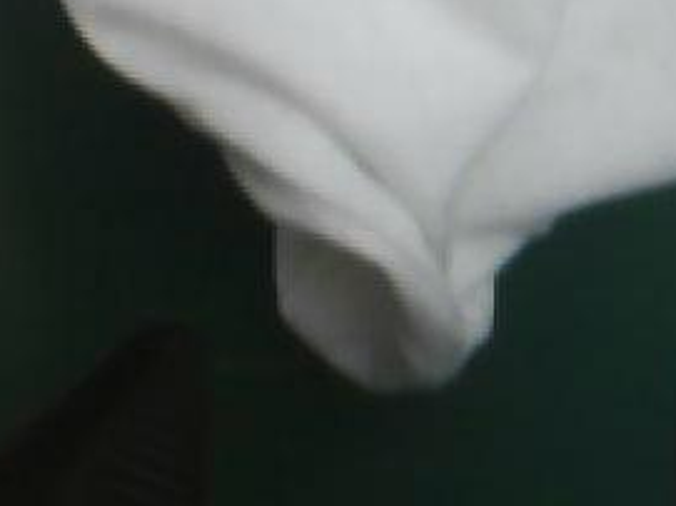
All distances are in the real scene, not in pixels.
Distance (pixel (53,260), pixel (338,420)): 0.041 m
lens-to-pixel (338,420) distance: 0.162 m
pixel (53,260) z distance from camera: 0.154 m
depth to pixel (320,110): 0.119 m
depth at pixel (143,320): 0.156 m
distance from camera to pixel (572,352): 0.159 m
